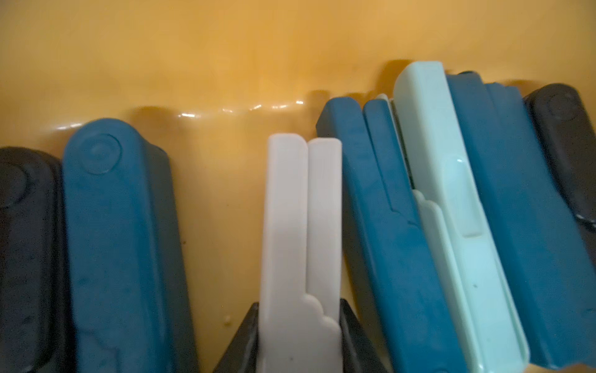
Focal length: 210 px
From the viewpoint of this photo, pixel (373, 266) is 3.3in away.
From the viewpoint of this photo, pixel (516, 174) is 3.8in away.
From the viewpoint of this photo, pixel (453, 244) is 3.3in away.
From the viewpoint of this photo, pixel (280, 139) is 3.4in away.
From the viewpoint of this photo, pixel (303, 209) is 3.2in away.
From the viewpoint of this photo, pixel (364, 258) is 3.4in away.
